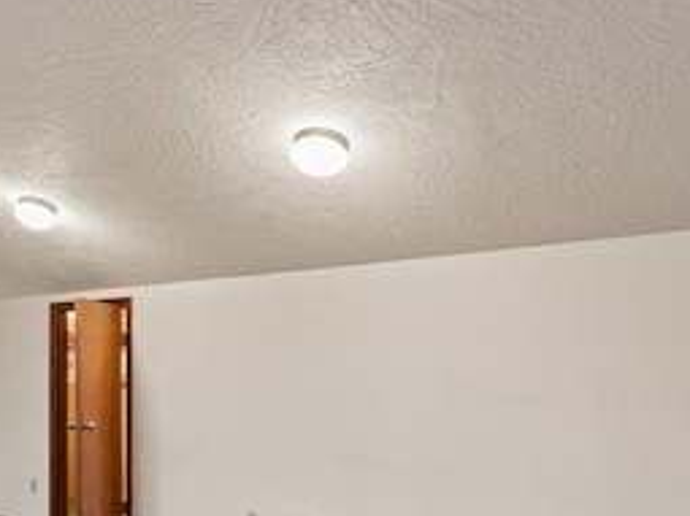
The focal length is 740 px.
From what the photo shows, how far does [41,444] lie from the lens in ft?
18.0

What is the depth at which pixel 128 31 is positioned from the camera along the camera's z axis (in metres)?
2.68

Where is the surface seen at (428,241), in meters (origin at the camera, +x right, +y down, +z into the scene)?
(0.38, -0.06, 3.94)

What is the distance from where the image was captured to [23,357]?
5.71 m

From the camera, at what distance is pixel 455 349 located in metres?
3.98

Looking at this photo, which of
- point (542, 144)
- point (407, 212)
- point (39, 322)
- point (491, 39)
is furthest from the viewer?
point (39, 322)

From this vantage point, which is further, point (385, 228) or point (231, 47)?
point (385, 228)

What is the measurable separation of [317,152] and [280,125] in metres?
0.19

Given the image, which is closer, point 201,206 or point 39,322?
point 201,206

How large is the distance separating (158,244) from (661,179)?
2.56m

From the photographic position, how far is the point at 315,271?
4.44 m

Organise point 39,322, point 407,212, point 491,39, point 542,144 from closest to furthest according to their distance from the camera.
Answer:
point 491,39 → point 542,144 → point 407,212 → point 39,322

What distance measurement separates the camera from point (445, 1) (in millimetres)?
2430

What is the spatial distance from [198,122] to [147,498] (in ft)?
9.63

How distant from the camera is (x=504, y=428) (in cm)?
381

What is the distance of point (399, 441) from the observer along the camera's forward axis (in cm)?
406

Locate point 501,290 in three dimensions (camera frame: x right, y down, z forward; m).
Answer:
(0.73, 0.19, 3.93)

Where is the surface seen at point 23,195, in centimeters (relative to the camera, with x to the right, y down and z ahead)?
(-182, -36, 401)

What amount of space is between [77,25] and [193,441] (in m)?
2.92

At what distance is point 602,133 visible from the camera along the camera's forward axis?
301 cm

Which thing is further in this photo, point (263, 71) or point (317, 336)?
point (317, 336)

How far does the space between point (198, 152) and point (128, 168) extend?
1.49 ft

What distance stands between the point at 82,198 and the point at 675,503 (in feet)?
10.5
